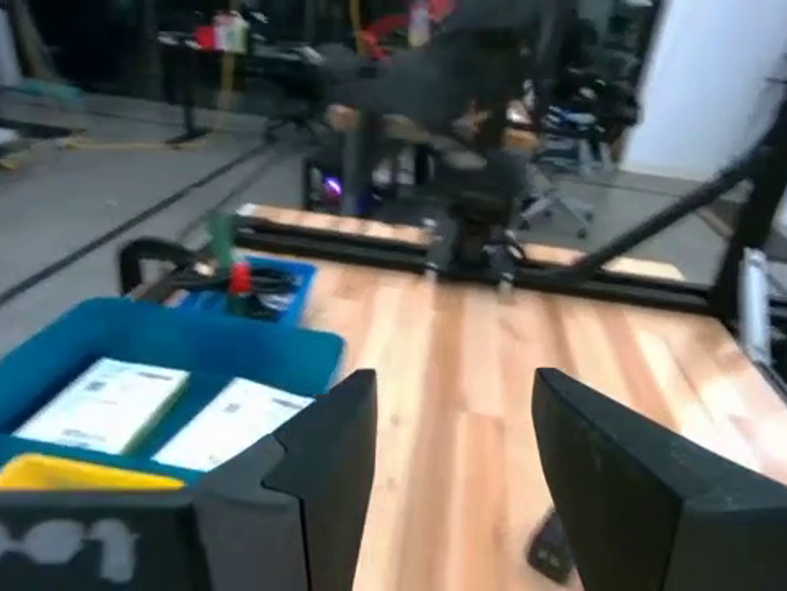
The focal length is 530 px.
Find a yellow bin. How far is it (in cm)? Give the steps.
Location: (35, 473)
Opposite edges: (1, 470), (165, 476)
Span in pixels = √((165 − 1)² + (476 − 470)²) = 164 px
True span ≈ 9.9 cm
Depth = focal length × true span / span in pixels = 530 × 9.9 / 164 = 32.0 cm
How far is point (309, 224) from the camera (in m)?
0.913
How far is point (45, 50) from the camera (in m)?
4.607
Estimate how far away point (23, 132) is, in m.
4.149
